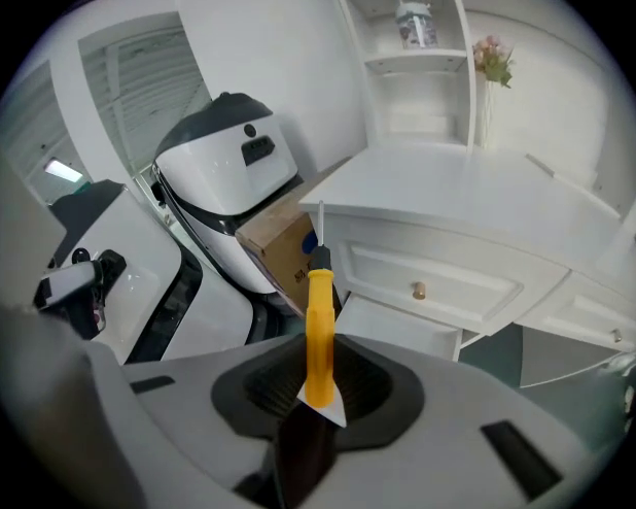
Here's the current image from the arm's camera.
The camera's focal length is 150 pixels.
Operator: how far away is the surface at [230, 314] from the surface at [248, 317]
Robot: Straight line: 0.119 m.
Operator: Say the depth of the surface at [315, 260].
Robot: About 0.119 m.
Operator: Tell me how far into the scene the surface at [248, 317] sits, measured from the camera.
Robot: Looks like 0.692 m.
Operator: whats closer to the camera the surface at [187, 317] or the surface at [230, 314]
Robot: The surface at [187, 317], it seems.
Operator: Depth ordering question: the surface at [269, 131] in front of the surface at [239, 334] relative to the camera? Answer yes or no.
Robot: yes
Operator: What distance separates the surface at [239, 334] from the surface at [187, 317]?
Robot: Around 0.261 m, point to point.
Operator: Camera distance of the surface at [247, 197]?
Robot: Its depth is about 0.526 m.
